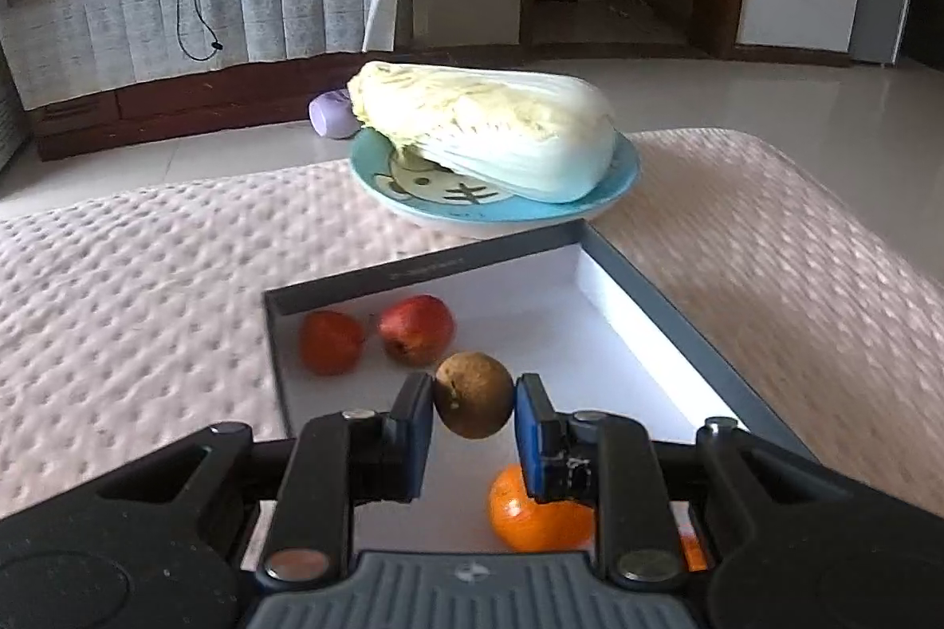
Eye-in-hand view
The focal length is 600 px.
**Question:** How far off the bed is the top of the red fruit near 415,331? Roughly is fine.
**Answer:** 0.03 m.

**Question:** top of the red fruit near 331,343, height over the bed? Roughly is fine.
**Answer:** 0.03 m.

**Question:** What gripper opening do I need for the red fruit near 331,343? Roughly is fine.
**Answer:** 0.03 m.

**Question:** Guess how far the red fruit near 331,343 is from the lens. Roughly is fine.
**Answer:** 0.27 m.

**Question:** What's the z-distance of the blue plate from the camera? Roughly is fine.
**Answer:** 0.41 m.

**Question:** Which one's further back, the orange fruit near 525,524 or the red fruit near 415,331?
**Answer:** The red fruit.

